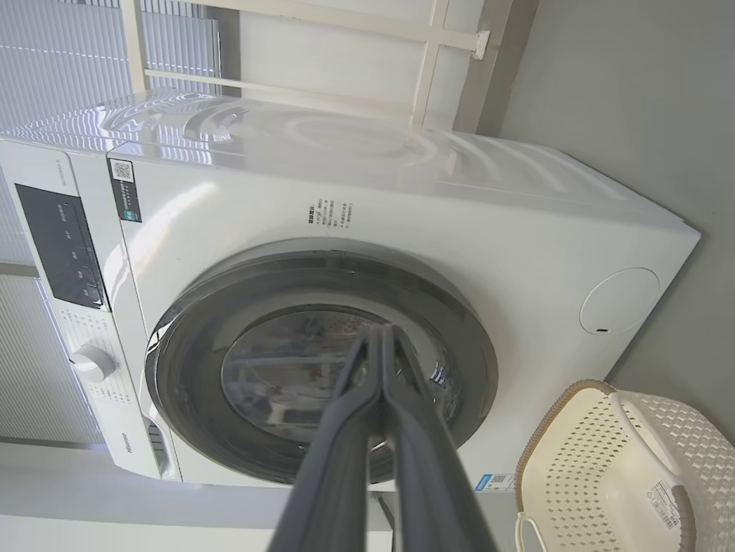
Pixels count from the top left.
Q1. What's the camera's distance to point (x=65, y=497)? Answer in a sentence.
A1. The camera depth at point (x=65, y=497) is 61.8in.

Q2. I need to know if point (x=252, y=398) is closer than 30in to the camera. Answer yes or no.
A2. Yes.

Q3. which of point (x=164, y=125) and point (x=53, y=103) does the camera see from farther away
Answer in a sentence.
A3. Of point (x=164, y=125) and point (x=53, y=103), the more remote from the camera is point (x=53, y=103).

